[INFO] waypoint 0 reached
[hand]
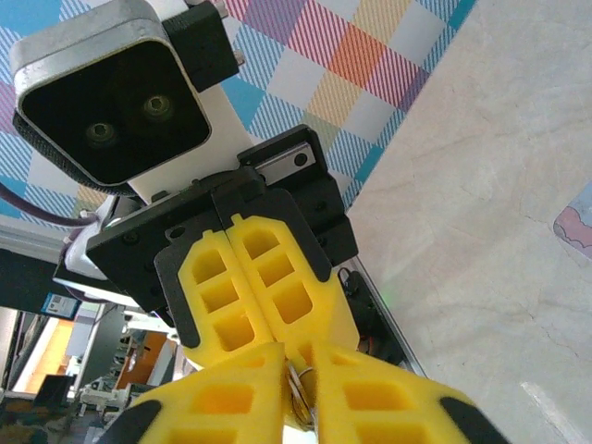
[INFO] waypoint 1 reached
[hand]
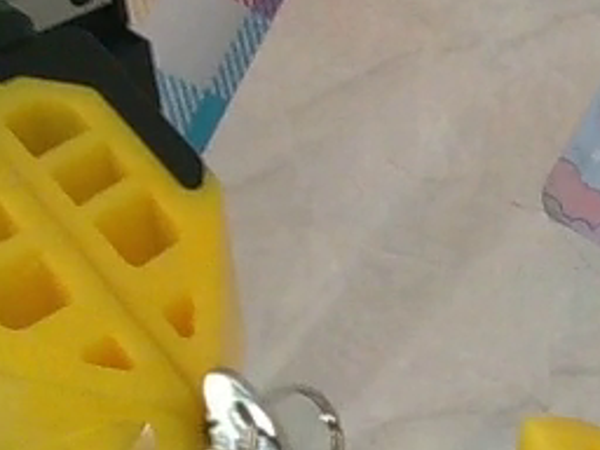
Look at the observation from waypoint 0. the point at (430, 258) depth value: 0.524 m
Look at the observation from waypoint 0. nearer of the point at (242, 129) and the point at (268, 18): the point at (242, 129)
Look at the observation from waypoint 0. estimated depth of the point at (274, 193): 0.127 m
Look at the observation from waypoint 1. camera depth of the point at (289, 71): 0.735 m
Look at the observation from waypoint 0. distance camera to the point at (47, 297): 0.860 m
